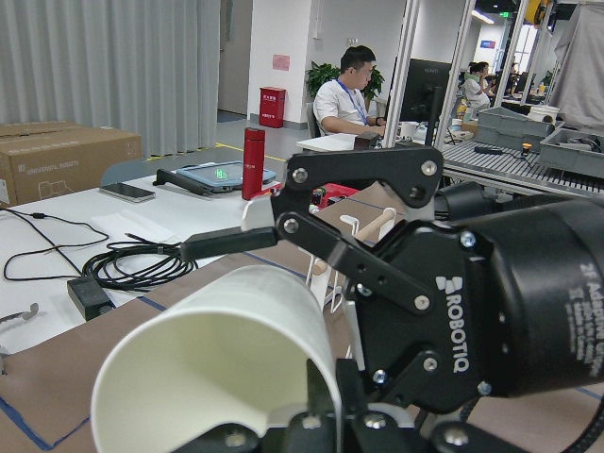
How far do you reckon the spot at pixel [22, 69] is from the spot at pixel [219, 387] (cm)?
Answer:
376.1 cm
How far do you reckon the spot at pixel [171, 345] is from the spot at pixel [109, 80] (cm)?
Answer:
408.6 cm
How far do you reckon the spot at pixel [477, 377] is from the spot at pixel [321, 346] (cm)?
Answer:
7.4 cm
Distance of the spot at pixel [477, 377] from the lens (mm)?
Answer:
176 mm
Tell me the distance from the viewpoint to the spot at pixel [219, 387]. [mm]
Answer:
194 mm
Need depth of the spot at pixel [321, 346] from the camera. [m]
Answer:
0.146 m
